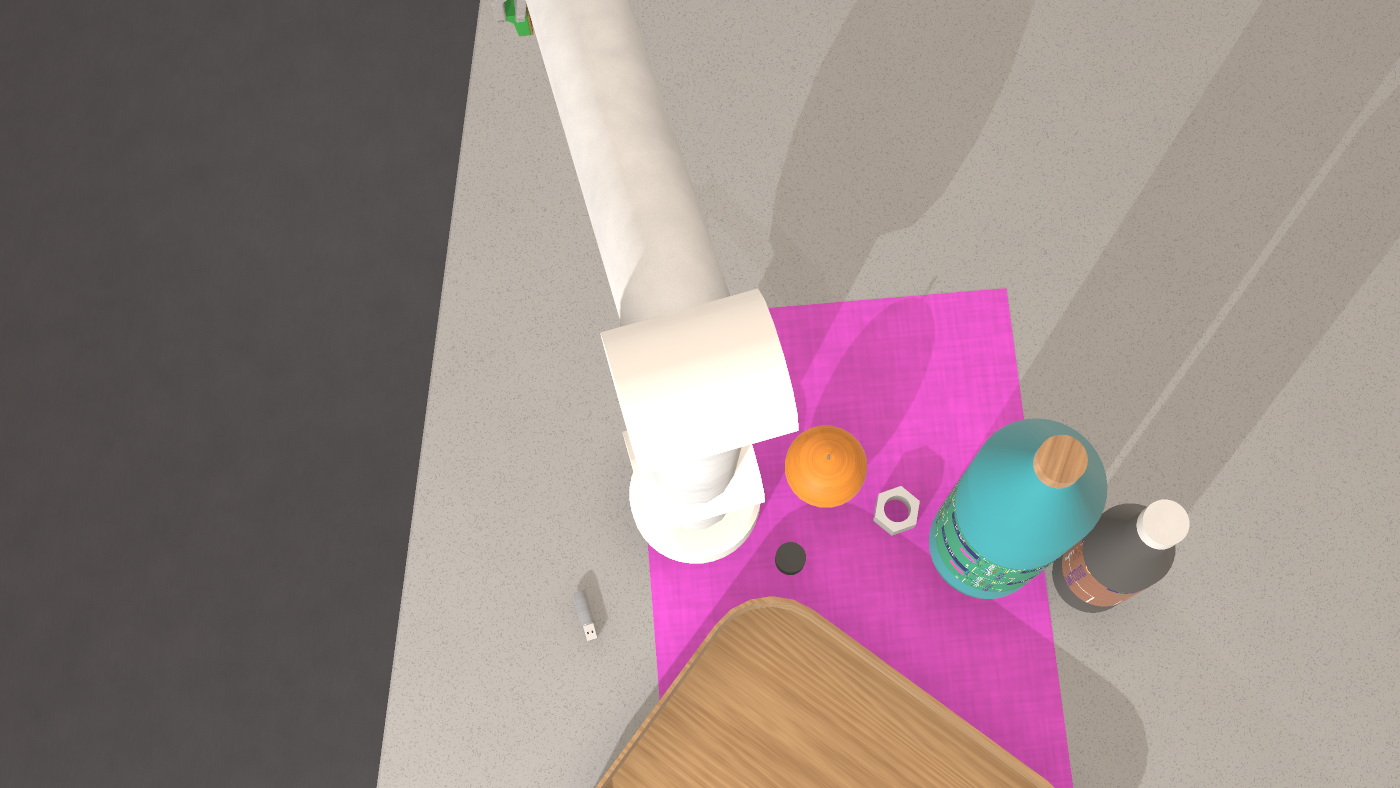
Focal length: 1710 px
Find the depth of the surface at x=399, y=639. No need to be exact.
About 1.3 meters
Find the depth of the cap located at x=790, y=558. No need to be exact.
About 1.3 meters
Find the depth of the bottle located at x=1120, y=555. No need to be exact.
About 1.2 meters
